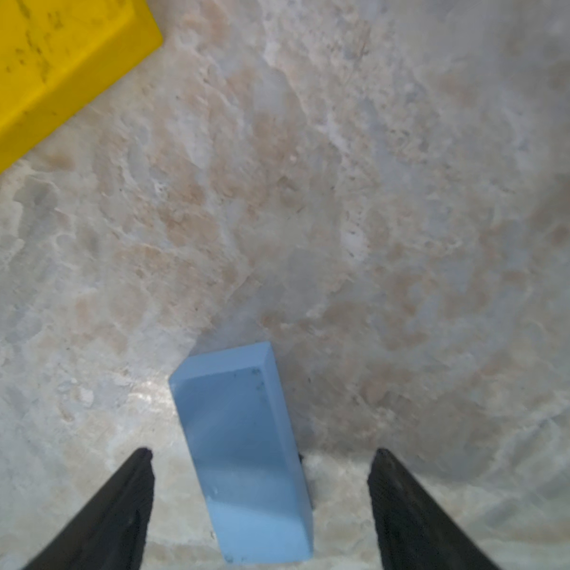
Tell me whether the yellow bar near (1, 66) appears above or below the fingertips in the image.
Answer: Above
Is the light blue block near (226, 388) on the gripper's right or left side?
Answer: Left
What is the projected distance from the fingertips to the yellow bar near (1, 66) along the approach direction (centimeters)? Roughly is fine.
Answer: Around 3 centimeters
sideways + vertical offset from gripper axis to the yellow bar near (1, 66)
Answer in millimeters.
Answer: 68 millimeters to the left, then 98 millimeters up
